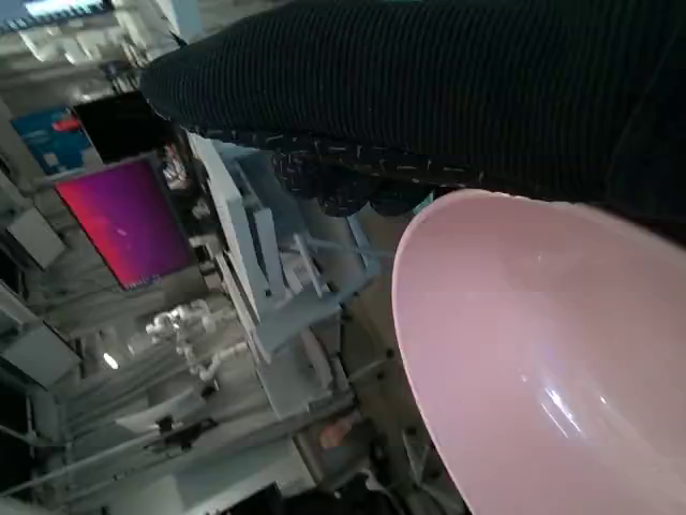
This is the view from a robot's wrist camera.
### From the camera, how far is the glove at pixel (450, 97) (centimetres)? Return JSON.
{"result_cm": 5.6}

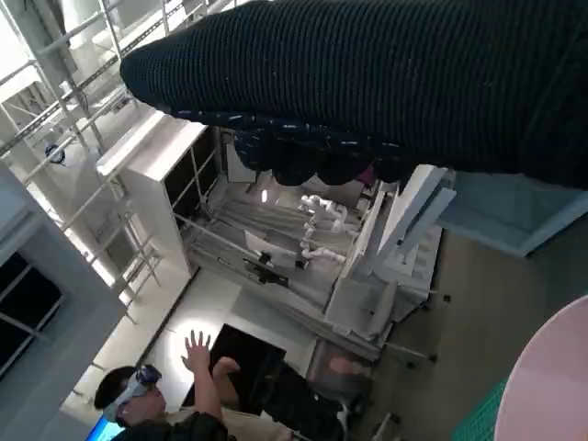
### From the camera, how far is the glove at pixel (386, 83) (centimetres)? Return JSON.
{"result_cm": 6.7}

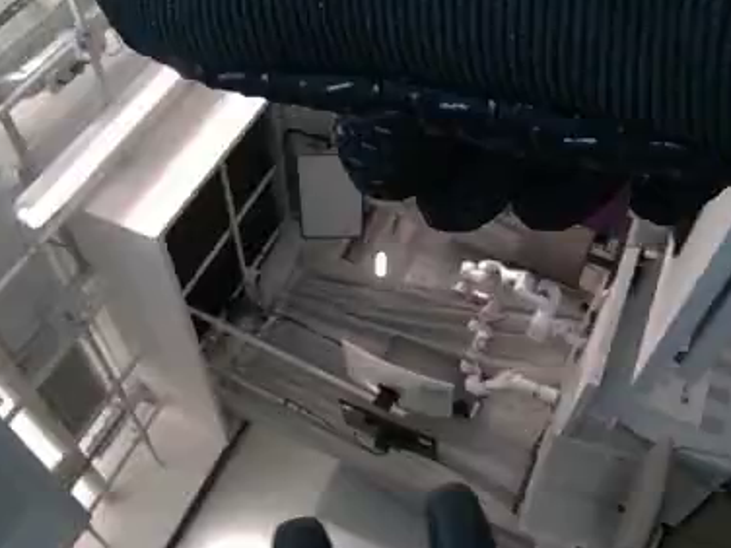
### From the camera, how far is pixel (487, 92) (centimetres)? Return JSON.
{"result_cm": 7.5}

